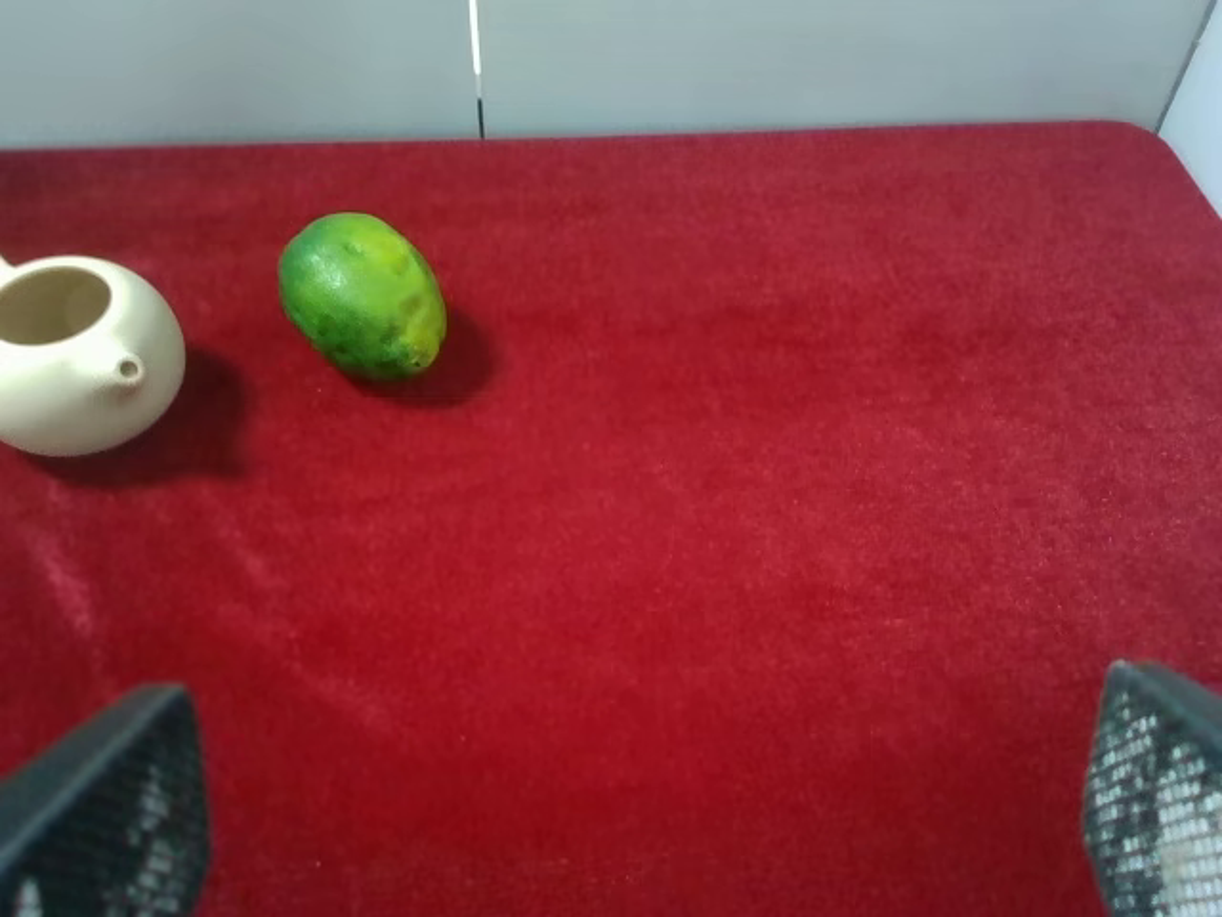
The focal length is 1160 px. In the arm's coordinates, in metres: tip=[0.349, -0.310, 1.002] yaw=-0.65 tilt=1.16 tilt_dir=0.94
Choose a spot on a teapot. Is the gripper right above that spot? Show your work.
Teapot: pixel (77, 356)
Where the gripper would land: below the image
Offset right in the image: about -0.204 m
Offset up in the image: about 0.283 m
Image right, in the arm's axes = (cos(yaw), sin(yaw)) = (cos(-0.65), sin(-0.65)) = (0.796, -0.605)
Image up, in the arm's axes = (-sin(yaw), cos(yaw)) = (0.605, 0.796)
Move = offset right * image right + offset up * image up = -0.204 * (0.796, -0.605) + 0.283 * (0.605, 0.796) = (0.009, 0.349) m
Target = tip + move = (0.349, -0.310) + (0.009, 0.349) = (0.358, 0.039) m
Length of the move = sqrt(0.009^2 + 0.349^2) = 0.349 m
Lined up (within 0.02 m)? 0.349 >= 0.02, so no
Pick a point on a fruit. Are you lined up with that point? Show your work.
Fruit: pixel (359, 295)
Where the gripper would land: below the image
Offset right in the image: about -0.104 m
Offset up in the image: about 0.330 m
Image right, in the arm's axes = (cos(yaw), sin(yaw)) = (cos(-0.65), sin(-0.65)) = (0.796, -0.605)
Image up, in the arm's axes = (-sin(yaw), cos(yaw)) = (0.605, 0.796)
Move = offset right * image right + offset up * image up = -0.104 * (0.796, -0.605) + 0.330 * (0.605, 0.796) = (0.117, 0.326) m
Target = tip + move = (0.349, -0.310) + (0.117, 0.326) = (0.466, 0.016) m
Length of the move = sqrt(0.117^2 + 0.326^2) = 0.346 m
Lined up (within 0.02 m)? 0.346 >= 0.02, so no
